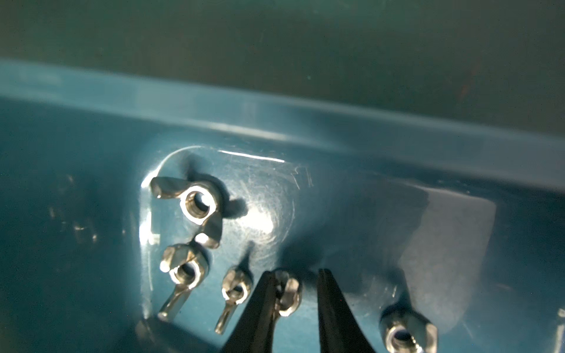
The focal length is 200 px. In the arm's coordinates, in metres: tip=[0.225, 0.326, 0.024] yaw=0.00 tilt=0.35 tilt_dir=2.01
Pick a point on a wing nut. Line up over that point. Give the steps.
Wing nut: at (287, 293)
Where the gripper would land: (292, 289)
Gap right in the picture ≈ -0.002 m
Gap up in the picture ≈ 0.001 m
Picture right, in the arm's axes = (cos(yaw), sin(yaw)) = (cos(0.00), sin(0.00)) = (1.000, 0.000)
Picture up, in the arm's axes = (-sin(yaw), cos(yaw)) = (0.000, 1.000)
Move = gap right · picture right + gap up · picture up = -0.002 · (1.000, 0.000) + 0.001 · (0.000, 1.000) = (-0.002, 0.001) m
New position = tip + move = (0.225, 0.326) + (-0.002, 0.001) = (0.223, 0.327) m
Distance to move = √((-0.002)² + 0.001²) = 0.002 m
Lined up to begin with (within 0.02 m)? 0.002 < 0.02, so yes
